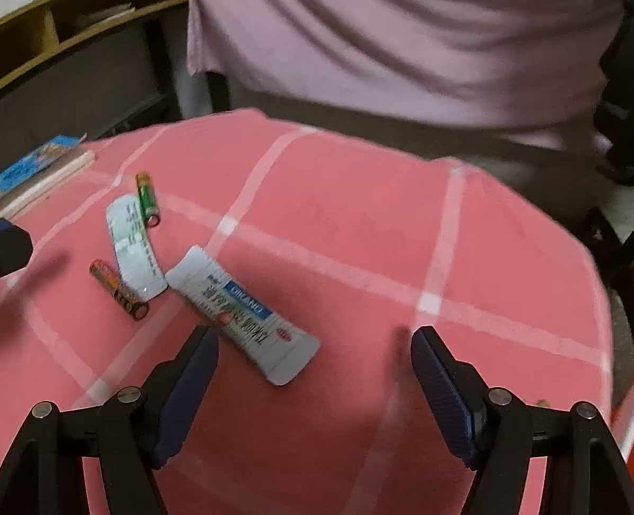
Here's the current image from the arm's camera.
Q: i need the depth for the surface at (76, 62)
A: roughly 71.8 centimeters
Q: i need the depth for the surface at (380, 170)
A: roughly 17.9 centimeters
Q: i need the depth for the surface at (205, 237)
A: roughly 15.6 centimeters
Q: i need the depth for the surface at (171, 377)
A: roughly 7.7 centimeters
